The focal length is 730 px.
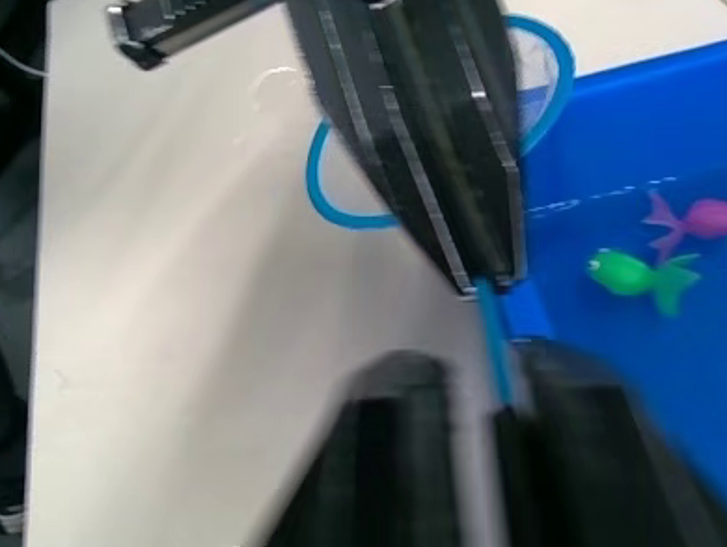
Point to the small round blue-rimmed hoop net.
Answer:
(319, 189)

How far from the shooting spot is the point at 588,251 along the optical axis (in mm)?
272

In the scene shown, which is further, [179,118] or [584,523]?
[179,118]

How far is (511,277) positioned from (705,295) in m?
0.172

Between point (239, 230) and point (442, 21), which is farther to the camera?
point (239, 230)

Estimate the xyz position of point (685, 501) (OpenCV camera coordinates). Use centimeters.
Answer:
(2.8, 2.0, 6.1)

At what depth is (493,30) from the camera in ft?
0.367

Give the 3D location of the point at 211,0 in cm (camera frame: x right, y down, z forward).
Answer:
(-3.0, -5.5, 15.3)

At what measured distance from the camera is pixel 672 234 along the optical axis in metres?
0.268

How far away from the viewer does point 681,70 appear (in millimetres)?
246

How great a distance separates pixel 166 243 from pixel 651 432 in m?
0.337

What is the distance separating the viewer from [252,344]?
1.029 feet

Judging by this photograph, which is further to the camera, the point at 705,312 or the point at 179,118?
the point at 179,118

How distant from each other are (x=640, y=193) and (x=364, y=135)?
19.9cm

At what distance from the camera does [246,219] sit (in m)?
0.370

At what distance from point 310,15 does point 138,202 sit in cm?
30.8

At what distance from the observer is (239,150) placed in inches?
16.12

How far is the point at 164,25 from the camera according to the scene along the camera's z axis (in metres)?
0.158
